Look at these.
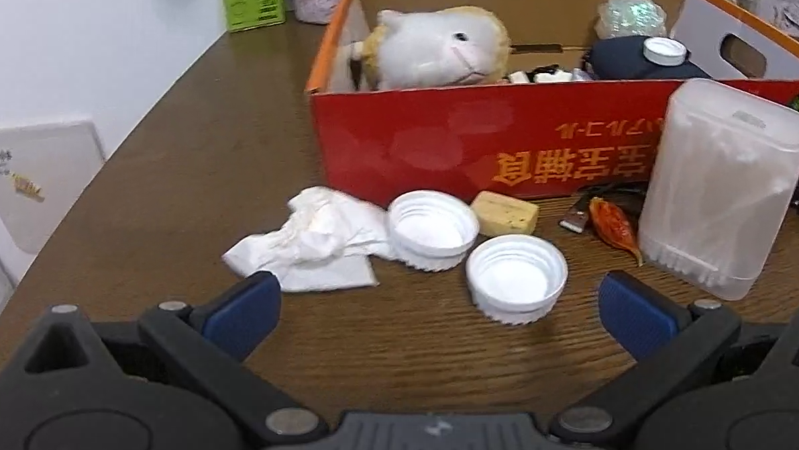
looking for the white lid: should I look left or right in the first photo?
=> right
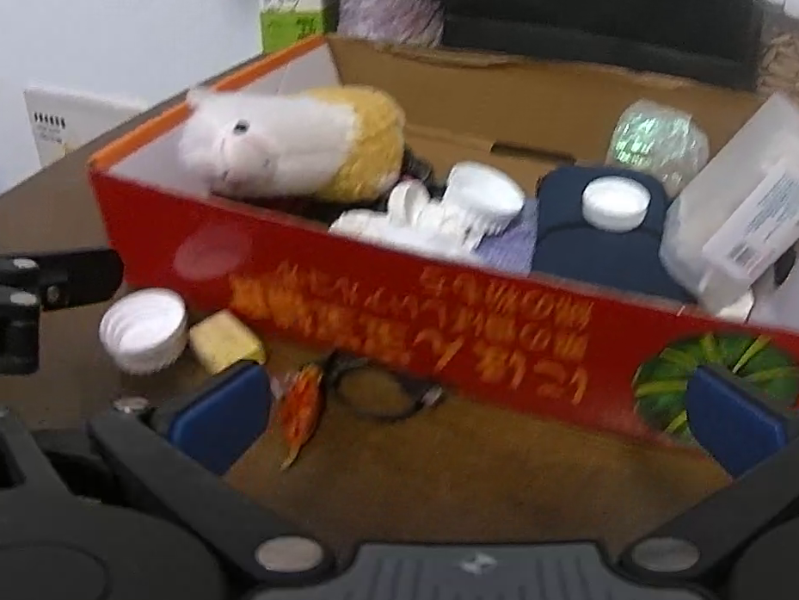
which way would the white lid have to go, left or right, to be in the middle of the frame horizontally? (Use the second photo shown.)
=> left
